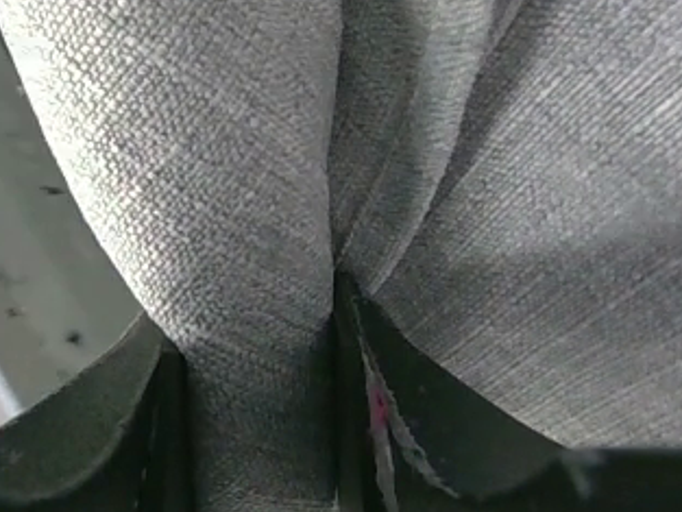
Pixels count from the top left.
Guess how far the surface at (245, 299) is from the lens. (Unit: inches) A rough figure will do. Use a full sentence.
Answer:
From the lens, the surface at (245, 299) is about 4 in away.
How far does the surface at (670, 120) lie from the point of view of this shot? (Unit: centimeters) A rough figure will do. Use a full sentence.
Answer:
From the lens, the surface at (670, 120) is about 10 cm away.
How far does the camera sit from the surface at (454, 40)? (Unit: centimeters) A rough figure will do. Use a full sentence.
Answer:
The surface at (454, 40) appears at a camera distance of 11 cm.
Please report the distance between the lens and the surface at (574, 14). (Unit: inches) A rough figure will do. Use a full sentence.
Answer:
The estimated depth of the surface at (574, 14) from the camera is 4 in.
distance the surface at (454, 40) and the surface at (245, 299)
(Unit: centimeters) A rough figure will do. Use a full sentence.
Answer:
A string stretched from the surface at (454, 40) to the surface at (245, 299) would measure 4 cm.
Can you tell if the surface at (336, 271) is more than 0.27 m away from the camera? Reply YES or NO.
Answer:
NO.
